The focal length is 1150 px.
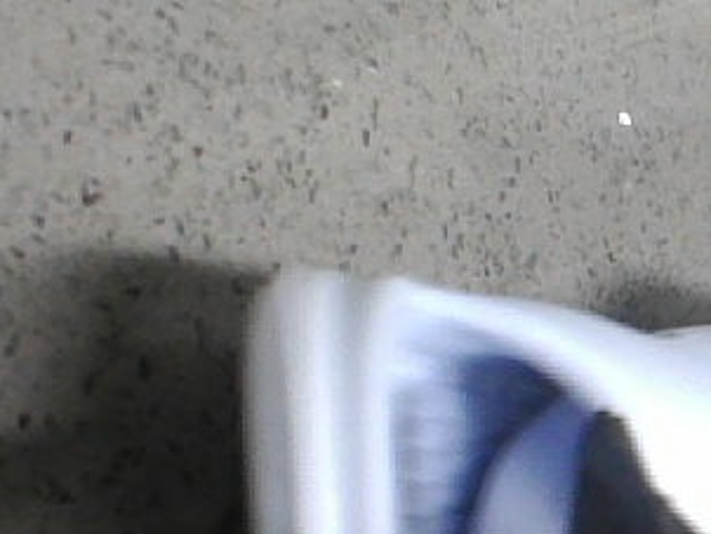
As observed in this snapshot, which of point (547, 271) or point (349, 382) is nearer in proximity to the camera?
point (349, 382)

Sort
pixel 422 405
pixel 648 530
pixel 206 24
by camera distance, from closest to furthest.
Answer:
pixel 648 530 < pixel 422 405 < pixel 206 24

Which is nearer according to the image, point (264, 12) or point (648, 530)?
point (648, 530)

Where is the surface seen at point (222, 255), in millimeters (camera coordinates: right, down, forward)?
(-19, -2, 171)

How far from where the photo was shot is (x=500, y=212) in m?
0.23

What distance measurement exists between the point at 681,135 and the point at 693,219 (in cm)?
2.4

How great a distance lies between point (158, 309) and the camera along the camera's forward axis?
0.16 metres

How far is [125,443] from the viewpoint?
0.15m

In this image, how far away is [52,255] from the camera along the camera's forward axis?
14.9 cm

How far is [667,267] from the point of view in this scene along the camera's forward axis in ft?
0.95

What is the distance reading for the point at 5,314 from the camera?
5.62 inches

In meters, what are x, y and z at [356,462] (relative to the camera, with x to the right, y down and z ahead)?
(0.000, 0.020, 0.118)

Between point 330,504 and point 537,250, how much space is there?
0.445 ft

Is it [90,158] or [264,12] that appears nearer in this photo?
[90,158]

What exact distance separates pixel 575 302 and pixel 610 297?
0.055 feet

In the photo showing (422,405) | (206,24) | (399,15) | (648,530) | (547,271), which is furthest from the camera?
(547,271)

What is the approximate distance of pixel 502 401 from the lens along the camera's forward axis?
14.0 cm

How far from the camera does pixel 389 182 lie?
0.21 meters

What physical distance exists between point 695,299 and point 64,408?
197mm

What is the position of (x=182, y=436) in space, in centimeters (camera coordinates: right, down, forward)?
(-2.3, 2.3, 15.9)

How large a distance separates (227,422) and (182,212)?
30 mm

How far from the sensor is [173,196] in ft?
0.55
